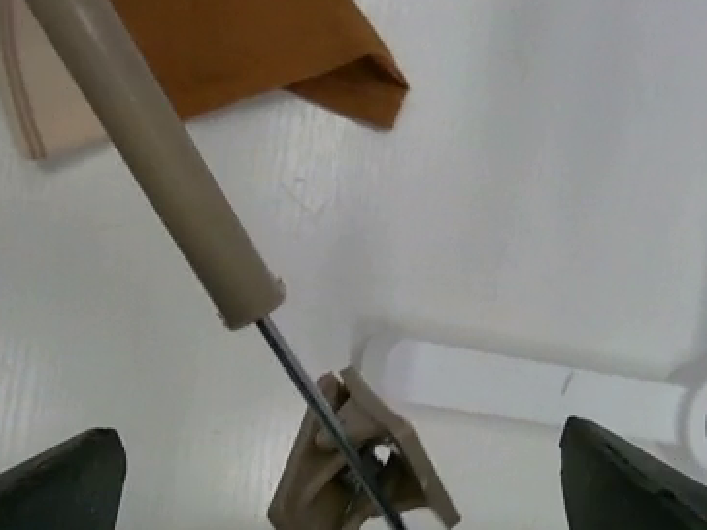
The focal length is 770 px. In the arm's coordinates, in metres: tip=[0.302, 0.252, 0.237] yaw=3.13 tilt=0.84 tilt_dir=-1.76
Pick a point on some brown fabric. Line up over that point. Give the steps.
Brown fabric: pixel (232, 14)
Spot straight below the gripper: (340, 440)
Offset right in the picture ≈ -0.014 m
Offset up in the picture ≈ 0.153 m
Picture right, in the arm's axes = (cos(yaw), sin(yaw)) = (cos(3.13), sin(3.13)) = (-1.000, 0.012)
Picture up, in the arm's axes = (-sin(yaw), cos(yaw)) = (-0.012, -1.000)
Move = offset right × picture right + offset up × picture up = -0.014 × (-1.000, 0.012) + 0.153 × (-0.012, -1.000) = (0.012, -0.153) m
Target = tip + move = (0.302, 0.252) + (0.012, -0.153) = (0.314, 0.099) m
Distance to move = √(0.012² + (-0.153)²) = 0.153 m
Lined up before the move (within 0.02 m)? 0.153 ≥ 0.02, so no
